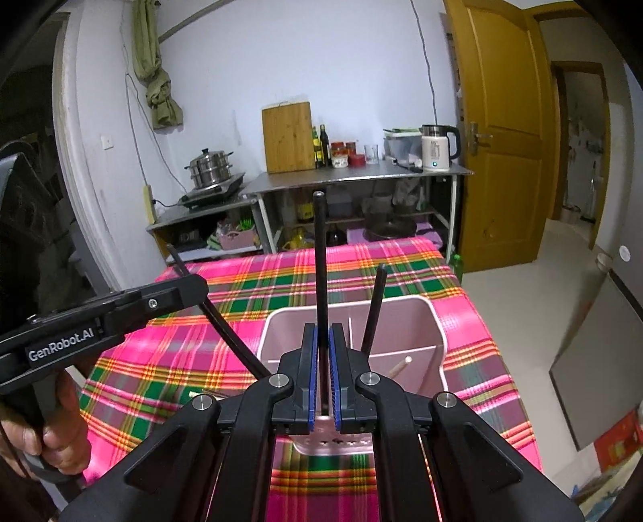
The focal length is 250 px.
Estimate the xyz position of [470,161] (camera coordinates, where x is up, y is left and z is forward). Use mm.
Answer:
(597, -827, 1083)

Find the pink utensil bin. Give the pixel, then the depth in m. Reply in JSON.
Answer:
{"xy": [432, 318], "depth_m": 0.195}

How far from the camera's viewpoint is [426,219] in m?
1.489

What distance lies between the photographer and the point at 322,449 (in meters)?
0.218

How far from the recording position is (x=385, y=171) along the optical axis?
116.2 cm

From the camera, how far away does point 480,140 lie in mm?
1010

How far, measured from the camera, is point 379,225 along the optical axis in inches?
54.67

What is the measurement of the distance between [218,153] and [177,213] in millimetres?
429

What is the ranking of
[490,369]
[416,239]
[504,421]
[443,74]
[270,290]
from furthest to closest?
[443,74] > [416,239] > [270,290] > [490,369] > [504,421]

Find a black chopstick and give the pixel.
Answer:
[320,261]

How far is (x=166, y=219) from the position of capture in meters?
1.239

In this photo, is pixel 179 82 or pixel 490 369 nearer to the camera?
pixel 490 369

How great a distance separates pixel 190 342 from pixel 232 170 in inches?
57.08

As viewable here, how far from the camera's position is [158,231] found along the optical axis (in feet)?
4.224

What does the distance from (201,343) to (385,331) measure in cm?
32.1

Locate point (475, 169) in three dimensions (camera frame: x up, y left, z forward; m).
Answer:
(0.565, -0.871, 1.103)

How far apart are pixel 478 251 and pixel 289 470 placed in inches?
64.63

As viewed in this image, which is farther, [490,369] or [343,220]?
[343,220]

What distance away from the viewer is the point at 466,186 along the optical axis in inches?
46.07
